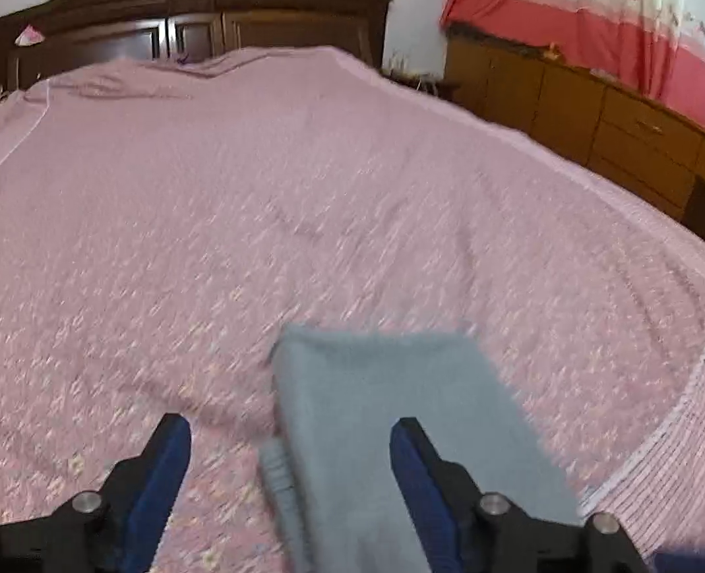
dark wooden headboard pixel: (186, 20)
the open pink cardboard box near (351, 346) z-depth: can't see any open pink cardboard box
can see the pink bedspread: yes
